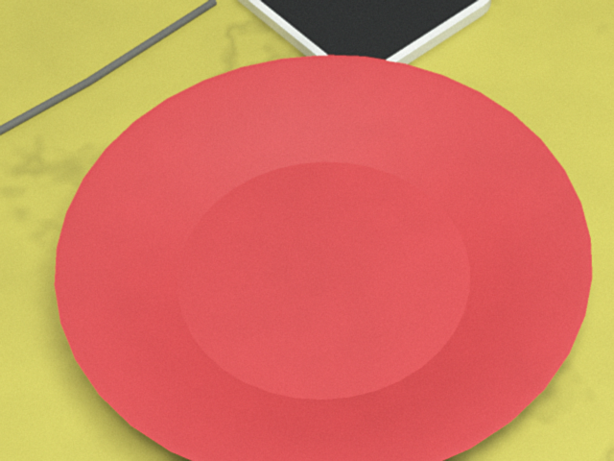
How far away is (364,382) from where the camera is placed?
0.395 meters

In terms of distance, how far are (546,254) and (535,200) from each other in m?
0.022

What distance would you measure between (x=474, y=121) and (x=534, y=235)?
50 mm

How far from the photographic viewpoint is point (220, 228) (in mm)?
434

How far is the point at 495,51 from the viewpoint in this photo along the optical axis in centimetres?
48.5

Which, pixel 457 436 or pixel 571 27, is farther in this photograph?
pixel 571 27

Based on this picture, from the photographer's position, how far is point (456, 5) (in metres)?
0.489

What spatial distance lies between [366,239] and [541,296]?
0.205ft

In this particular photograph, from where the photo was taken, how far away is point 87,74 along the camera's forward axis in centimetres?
48.7

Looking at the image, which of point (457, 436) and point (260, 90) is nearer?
point (457, 436)

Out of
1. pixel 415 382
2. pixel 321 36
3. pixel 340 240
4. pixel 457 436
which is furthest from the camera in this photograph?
pixel 321 36

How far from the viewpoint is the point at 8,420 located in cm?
39.7

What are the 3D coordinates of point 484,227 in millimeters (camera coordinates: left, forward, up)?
(-58, 425, 1)

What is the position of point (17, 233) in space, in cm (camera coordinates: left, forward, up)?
(9.8, 44.1, -0.1)

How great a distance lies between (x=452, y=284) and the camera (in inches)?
16.36

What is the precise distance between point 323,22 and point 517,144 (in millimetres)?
97

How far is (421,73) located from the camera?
0.453 m

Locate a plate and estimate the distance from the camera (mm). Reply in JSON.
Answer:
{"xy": [323, 265], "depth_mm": 422}
